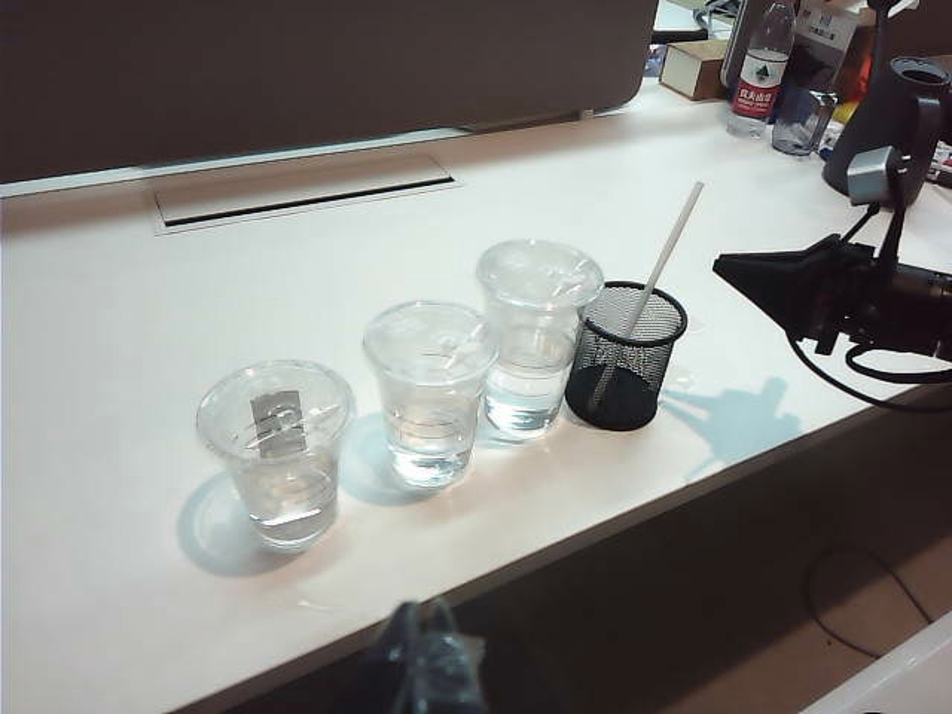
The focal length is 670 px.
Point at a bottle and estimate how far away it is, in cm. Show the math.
Pixel: (771, 43)
Endpoints: (744, 62), (783, 73)
Size in the image = sqrt((783 - 744)**2 + (73 - 62)**2) = 41 px
True size ~ 6.3 cm
Distance = focal length * true size / size in the image = 670 * 6.3 / 41 = 103.0 cm
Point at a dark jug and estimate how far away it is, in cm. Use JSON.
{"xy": [903, 112], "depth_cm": 93.1}
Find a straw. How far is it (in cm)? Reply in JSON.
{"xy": [649, 290], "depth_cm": 58.0}
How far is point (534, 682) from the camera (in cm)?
115.4
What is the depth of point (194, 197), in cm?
85.3
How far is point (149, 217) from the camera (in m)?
0.806
